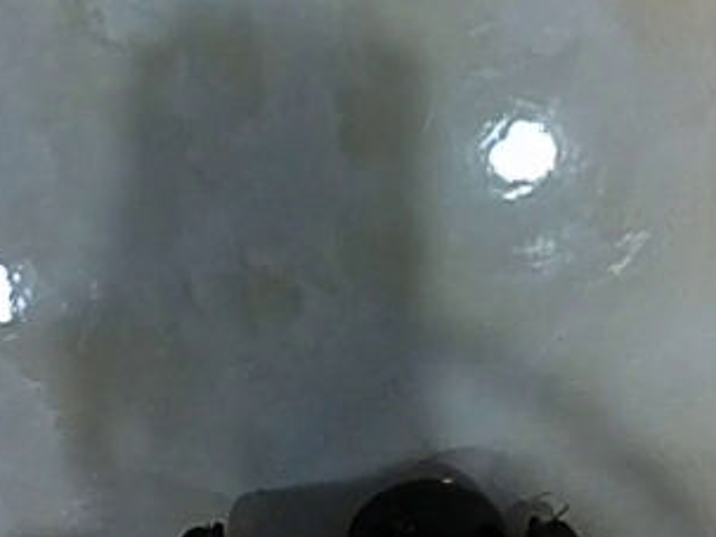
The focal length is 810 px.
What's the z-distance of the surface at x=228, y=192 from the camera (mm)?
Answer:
Looks like 98 mm.
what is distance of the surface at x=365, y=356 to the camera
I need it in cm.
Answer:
Depth: 10.0 cm.
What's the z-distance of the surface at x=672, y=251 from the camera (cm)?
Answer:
Maybe 9.6 cm.
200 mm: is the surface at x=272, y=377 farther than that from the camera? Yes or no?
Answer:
no
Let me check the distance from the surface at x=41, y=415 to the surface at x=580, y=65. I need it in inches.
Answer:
About 3.3 in, straight-line.
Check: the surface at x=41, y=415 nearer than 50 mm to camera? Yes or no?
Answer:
no
